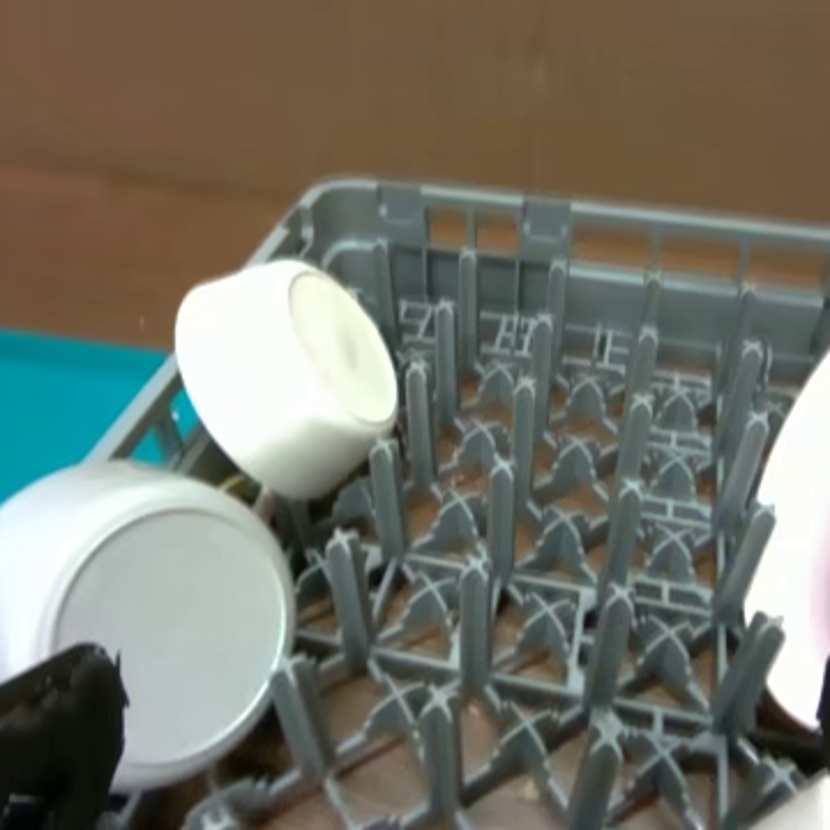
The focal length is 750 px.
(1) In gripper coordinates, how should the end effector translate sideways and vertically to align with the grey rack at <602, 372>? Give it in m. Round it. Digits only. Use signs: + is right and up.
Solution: 0.08, -0.10
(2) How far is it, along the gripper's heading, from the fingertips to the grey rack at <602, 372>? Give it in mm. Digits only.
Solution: 371
